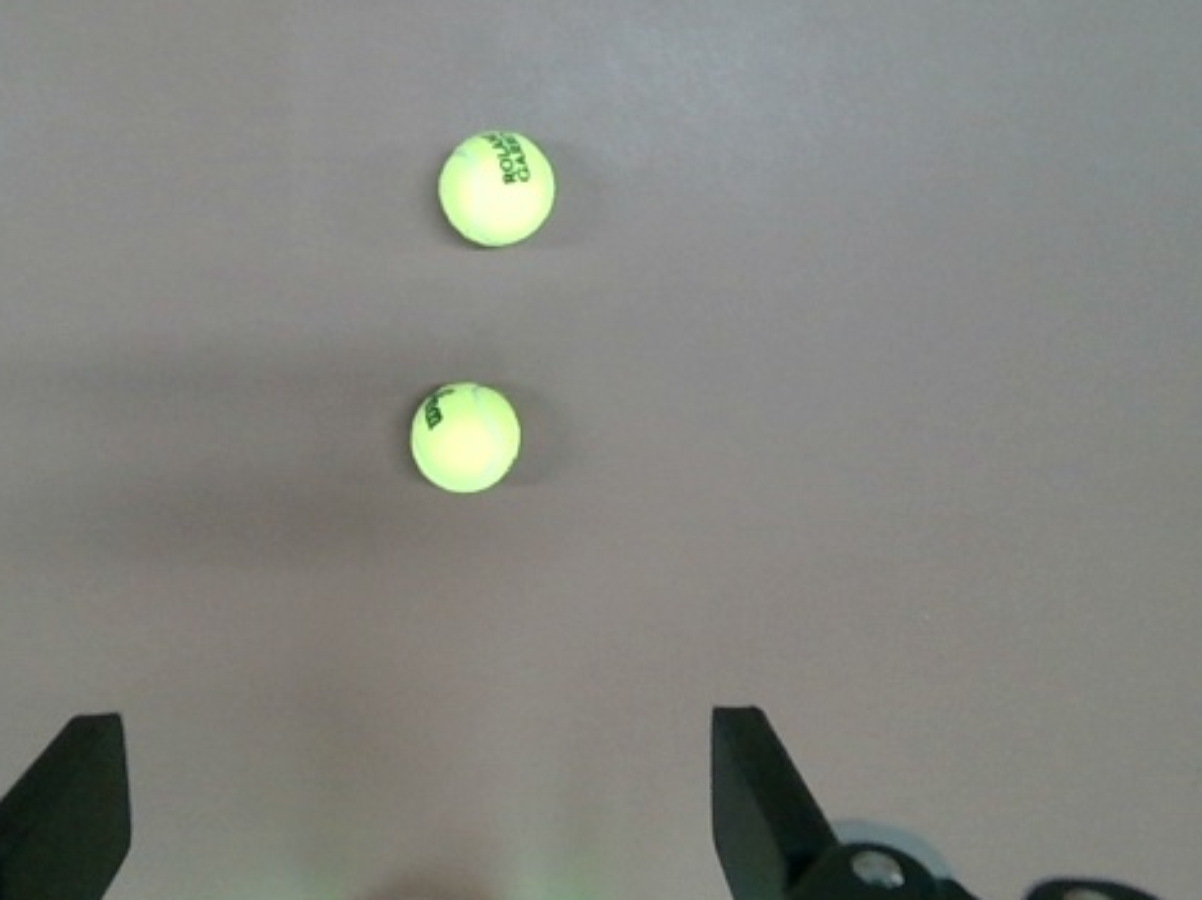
The span of the tennis ball near (498, 175) from edge to edge is 2.6 in.
The camera sees the tennis ball near (498, 175) at a depth of 22.3 in.
